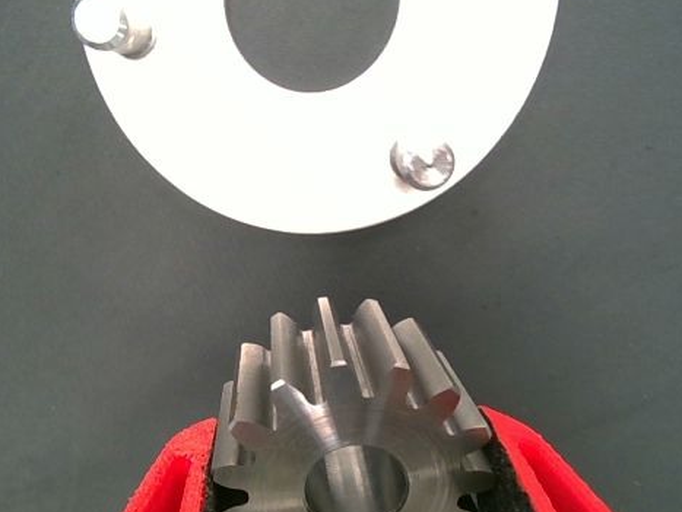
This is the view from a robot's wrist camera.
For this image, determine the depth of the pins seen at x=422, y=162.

I'd estimate 17.4 cm.

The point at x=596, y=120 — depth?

I'd say 17.9 cm.

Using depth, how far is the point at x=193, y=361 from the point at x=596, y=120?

Approximately 15.3 cm.

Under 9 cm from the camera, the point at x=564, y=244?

no

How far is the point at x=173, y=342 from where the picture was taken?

That's 19.6 cm.

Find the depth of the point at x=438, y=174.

Depth: 17.5 cm.

